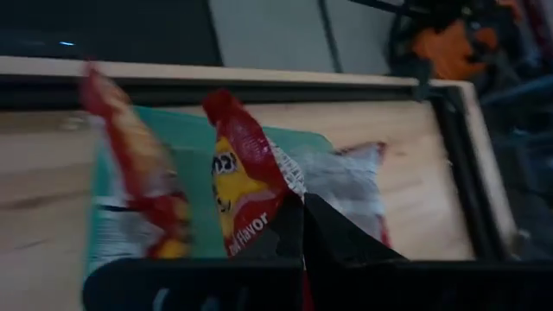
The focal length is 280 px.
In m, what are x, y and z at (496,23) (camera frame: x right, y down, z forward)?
(1.374, -0.847, 1.743)

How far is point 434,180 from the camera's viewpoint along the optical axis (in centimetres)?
45.9

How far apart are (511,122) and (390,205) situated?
2758 millimetres

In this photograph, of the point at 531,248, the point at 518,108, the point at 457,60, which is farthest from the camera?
the point at 518,108

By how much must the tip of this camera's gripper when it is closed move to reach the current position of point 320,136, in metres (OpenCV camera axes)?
(0.042, -0.045, 0.231)

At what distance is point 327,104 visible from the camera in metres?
0.359

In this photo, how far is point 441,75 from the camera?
2032mm

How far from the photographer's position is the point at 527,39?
2044 millimetres

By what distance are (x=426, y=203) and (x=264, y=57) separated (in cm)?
113.2

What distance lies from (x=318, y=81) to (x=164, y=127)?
0.625 feet

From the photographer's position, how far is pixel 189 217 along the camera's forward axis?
237mm

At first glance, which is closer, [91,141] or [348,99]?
[91,141]

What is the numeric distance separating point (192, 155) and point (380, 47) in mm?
2022

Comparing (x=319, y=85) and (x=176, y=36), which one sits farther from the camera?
(x=176, y=36)

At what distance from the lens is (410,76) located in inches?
18.03

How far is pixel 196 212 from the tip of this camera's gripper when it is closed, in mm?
159

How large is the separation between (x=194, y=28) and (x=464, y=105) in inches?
39.59

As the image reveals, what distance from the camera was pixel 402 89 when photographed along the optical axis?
447mm

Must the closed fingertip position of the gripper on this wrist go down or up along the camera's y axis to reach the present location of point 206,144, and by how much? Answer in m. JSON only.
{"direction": "up", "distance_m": 0.031}

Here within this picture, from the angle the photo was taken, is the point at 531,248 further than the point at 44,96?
Yes

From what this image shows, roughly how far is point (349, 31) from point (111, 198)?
1890mm

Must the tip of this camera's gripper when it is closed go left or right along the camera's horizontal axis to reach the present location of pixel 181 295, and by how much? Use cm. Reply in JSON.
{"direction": "left", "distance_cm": 2.2}

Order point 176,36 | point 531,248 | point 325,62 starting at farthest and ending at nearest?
point 325,62
point 176,36
point 531,248

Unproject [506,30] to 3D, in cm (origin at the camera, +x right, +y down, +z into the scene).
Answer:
(149.9, -83.7, 181.7)

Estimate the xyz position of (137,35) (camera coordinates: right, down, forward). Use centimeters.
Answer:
(-50.4, -43.8, 99.4)

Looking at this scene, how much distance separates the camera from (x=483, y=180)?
0.520 metres

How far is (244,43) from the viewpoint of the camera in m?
1.315
